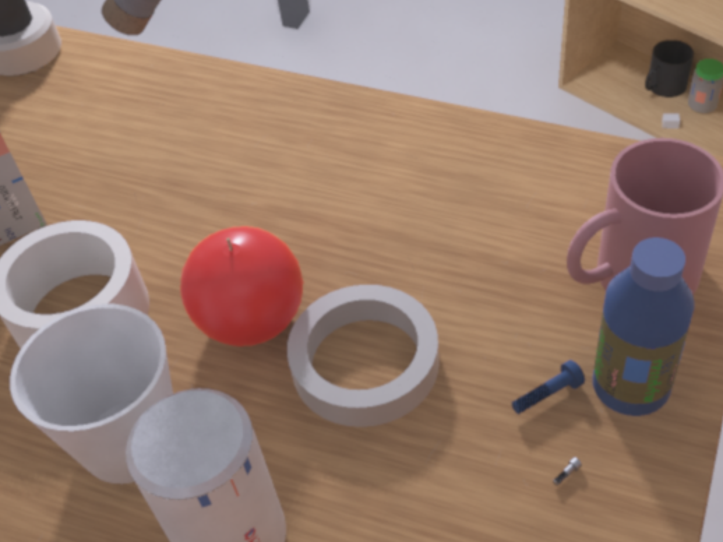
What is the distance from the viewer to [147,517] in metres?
0.620

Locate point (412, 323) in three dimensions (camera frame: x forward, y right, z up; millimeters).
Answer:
(671, 36, -36)

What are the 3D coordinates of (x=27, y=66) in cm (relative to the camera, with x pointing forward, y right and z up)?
(92.0, -30.5, 18.7)

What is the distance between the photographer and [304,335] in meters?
0.671

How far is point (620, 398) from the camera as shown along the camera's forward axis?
0.621 m

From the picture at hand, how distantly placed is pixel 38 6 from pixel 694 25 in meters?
1.334

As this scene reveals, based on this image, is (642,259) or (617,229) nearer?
(642,259)

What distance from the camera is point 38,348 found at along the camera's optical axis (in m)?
0.612

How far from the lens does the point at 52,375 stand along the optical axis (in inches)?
24.63

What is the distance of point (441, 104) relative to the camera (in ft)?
2.790

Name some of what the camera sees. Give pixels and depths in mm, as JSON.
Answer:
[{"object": "bolt", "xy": [552, 386], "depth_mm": 636}, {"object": "can", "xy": [208, 485], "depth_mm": 495}]

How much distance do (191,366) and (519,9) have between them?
1.961 metres

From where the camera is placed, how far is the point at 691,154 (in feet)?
2.144

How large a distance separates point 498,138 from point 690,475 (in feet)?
1.103

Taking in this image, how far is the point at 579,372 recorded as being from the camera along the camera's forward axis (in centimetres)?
63.7

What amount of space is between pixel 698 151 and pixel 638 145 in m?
0.040
